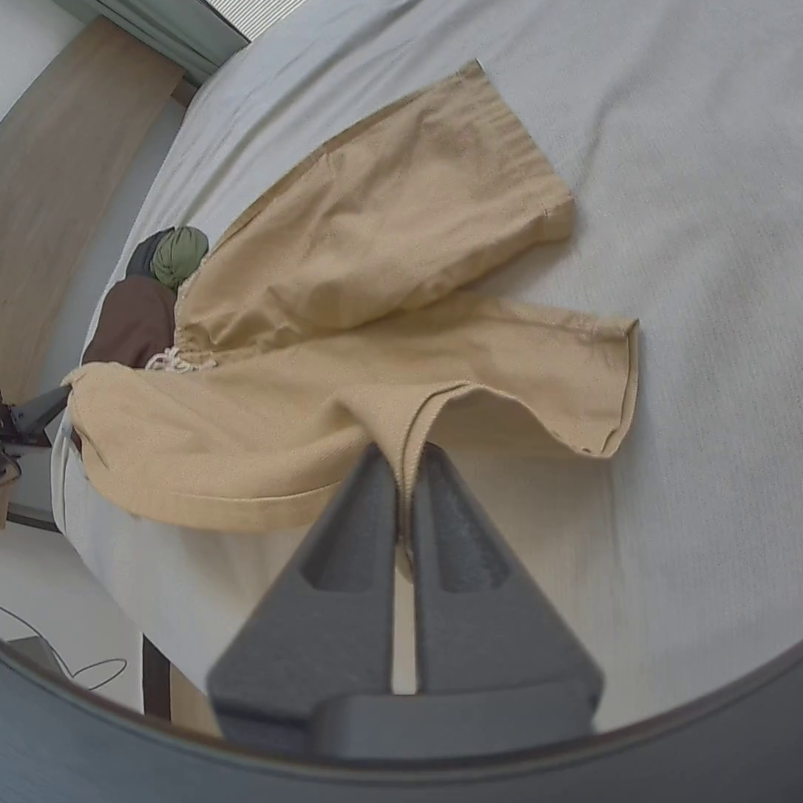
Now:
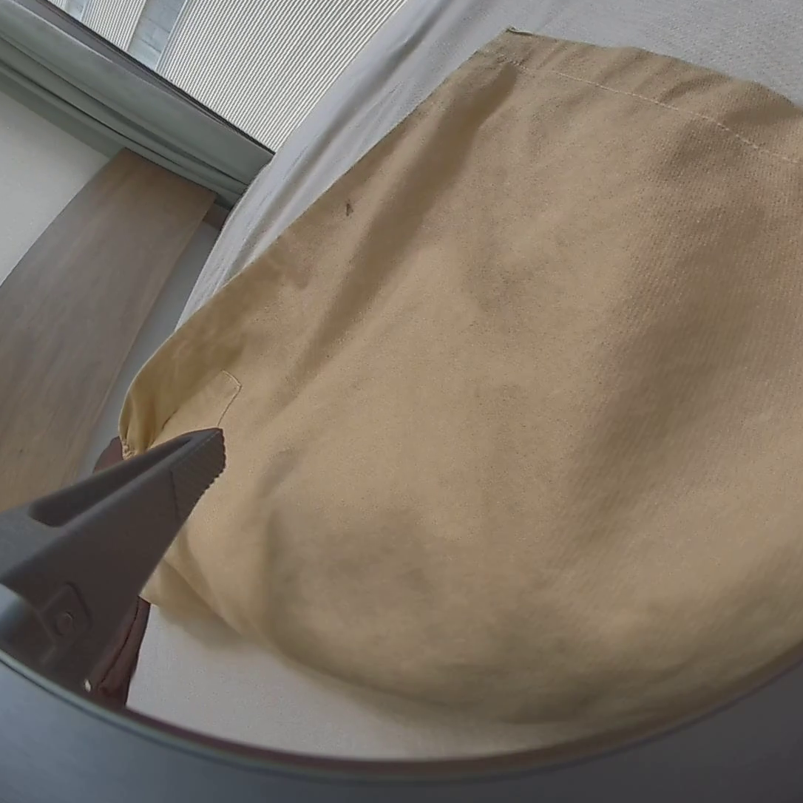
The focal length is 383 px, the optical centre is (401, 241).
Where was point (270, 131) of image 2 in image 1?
[247, 17]
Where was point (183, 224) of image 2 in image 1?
[154, 96]
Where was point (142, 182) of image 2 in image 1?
[116, 50]
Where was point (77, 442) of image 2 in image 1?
[57, 293]
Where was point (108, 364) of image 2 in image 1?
[84, 222]
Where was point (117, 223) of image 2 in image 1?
[92, 90]
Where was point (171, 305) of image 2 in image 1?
[139, 172]
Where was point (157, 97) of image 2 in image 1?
out of view
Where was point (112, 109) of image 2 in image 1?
out of view
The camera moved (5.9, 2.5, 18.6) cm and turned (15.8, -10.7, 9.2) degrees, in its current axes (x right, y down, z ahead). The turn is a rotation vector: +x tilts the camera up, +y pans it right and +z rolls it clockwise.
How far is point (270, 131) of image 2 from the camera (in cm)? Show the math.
Match in image 1: (247, 17)
Lens distortion: too large to triangulate
Depth ~ 127.1 cm
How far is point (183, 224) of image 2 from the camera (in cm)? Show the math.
Match in image 1: (154, 96)
Lens distortion: too large to triangulate
Depth ~ 116.4 cm
